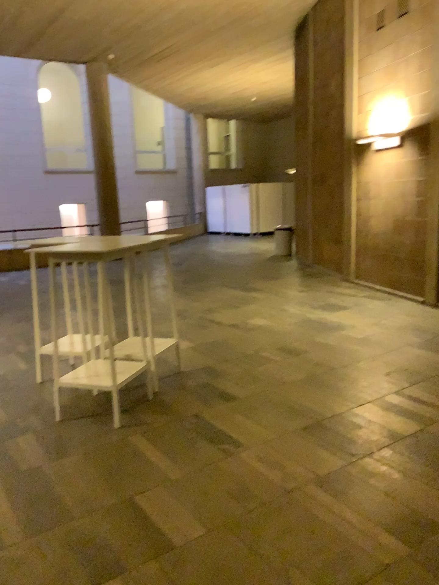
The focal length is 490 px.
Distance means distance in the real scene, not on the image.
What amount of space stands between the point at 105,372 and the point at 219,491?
1344 mm

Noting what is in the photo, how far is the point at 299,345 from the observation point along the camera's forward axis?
473 centimetres

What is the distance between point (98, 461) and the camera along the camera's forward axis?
2.76m

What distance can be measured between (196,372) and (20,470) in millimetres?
1721

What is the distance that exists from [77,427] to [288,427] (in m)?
1.38

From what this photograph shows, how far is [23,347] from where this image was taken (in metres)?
4.90

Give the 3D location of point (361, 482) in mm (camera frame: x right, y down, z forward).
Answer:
(725, 997, 2465)

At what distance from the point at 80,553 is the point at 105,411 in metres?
1.45

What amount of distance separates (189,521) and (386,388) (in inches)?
79.0

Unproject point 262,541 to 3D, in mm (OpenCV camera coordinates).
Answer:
(190, 1093, 2074)

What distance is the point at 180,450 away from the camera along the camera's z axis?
9.37 feet

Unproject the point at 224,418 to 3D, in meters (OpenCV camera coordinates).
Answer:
(0.04, 0.89, 3.25)

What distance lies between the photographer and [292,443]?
2.89 meters

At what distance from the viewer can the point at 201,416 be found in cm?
330

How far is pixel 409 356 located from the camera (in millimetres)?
4301

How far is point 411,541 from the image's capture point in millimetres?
2041

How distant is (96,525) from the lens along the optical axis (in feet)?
7.26
